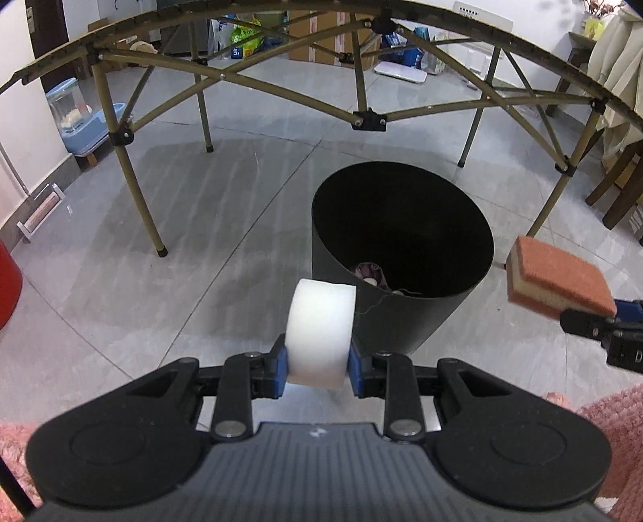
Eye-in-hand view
Checking the white foam roll at (322,329) against the spot at pixel (263,411), the farther from the camera turns out to be the spot at pixel (263,411).
Checking the spot at pixel (238,53) against the black bin at (402,257), the farther from the camera turns out to be the spot at pixel (238,53).
Checking the spot at pixel (113,325) against the spot at pixel (127,59), the farther from the camera turns out to be the spot at pixel (113,325).
Checking the spot at pixel (325,108) against the spot at pixel (189,113), the farther from the camera turns out to be the spot at pixel (189,113).
The vector from the white foam roll at (322,329) to the black bin at (402,257) has a length of forty-one centimetres.
The spot at pixel (127,59) and the spot at pixel (332,334) sit about forty-four centimetres from each other.
The spot at pixel (332,334) sits thirteen centimetres from the camera.
